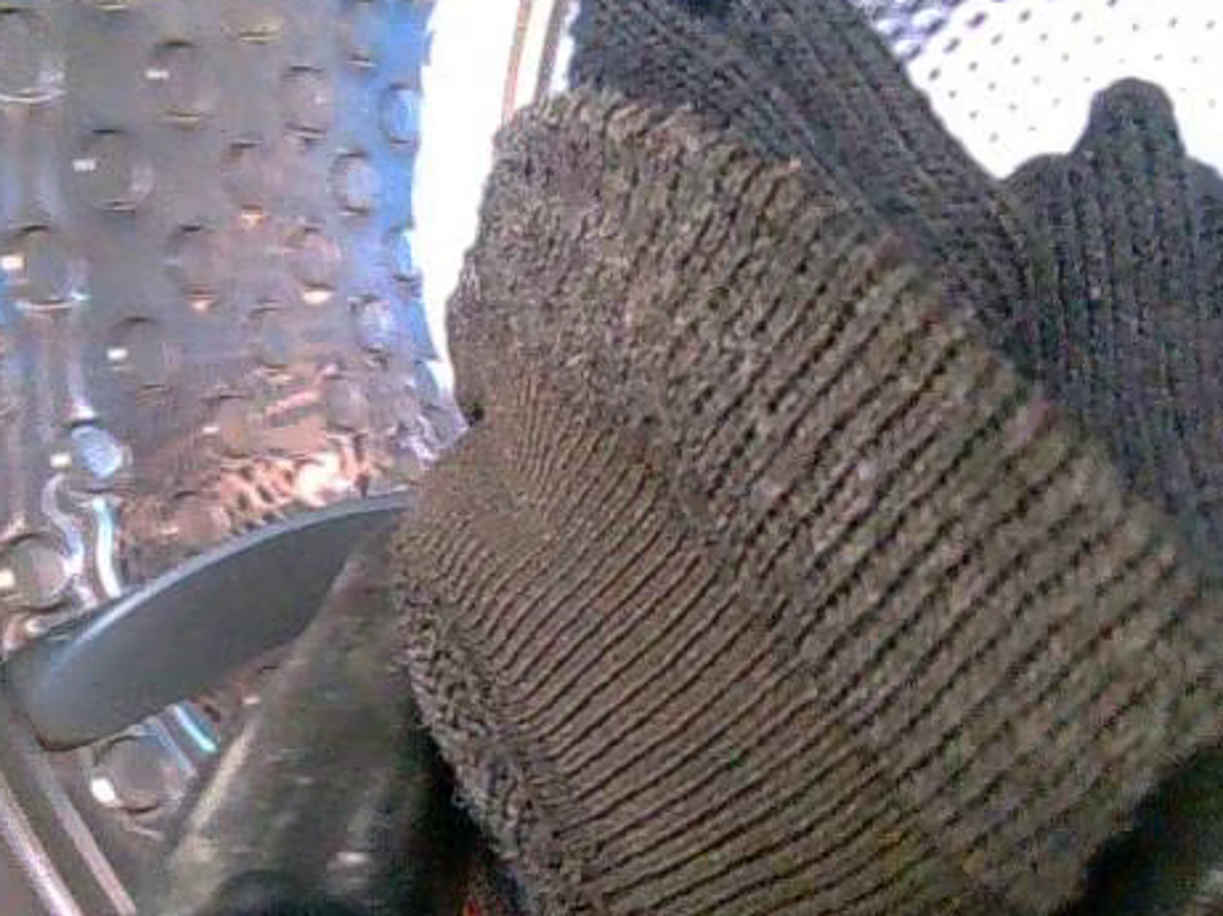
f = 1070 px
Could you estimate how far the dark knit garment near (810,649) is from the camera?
0.056 meters
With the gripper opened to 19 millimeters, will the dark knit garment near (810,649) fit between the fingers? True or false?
False
